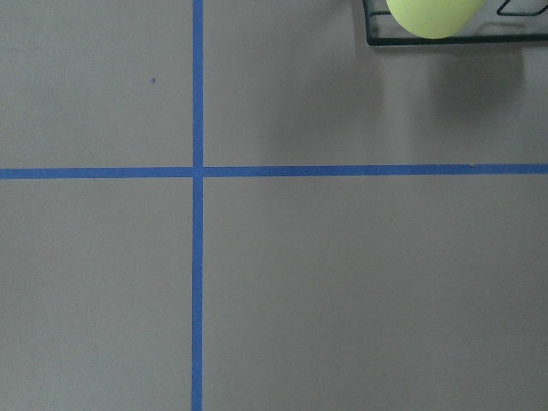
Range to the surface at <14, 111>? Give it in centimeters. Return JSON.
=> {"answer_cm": 39.0}
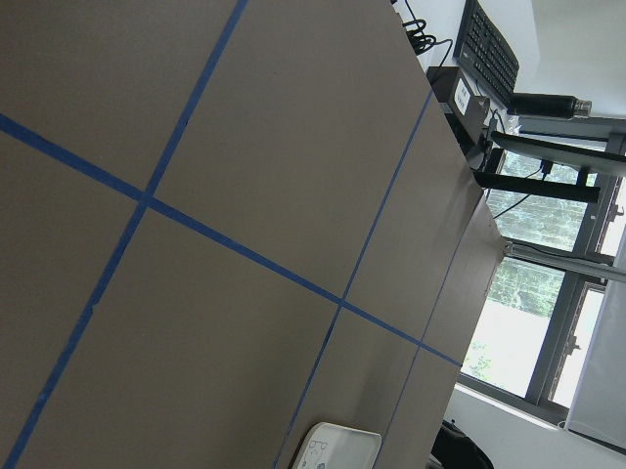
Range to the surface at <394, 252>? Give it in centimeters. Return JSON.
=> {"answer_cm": 82.0}
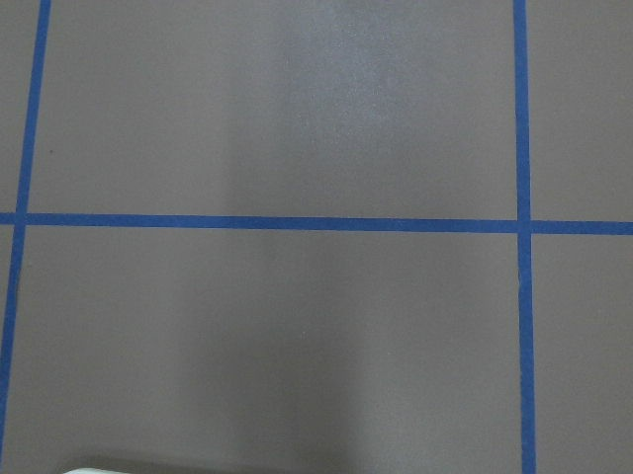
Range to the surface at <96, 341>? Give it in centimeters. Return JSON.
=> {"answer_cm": 35.8}
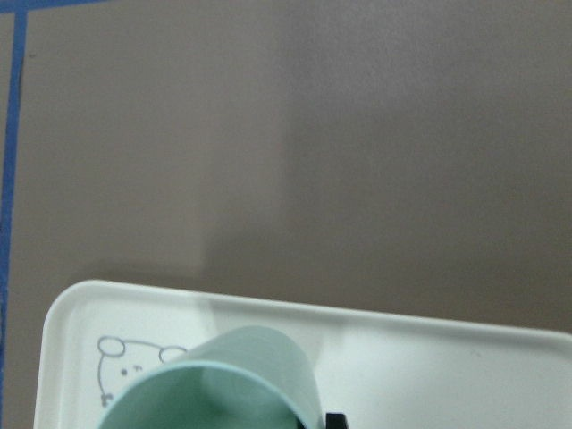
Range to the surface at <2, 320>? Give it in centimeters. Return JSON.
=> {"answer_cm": 27.3}
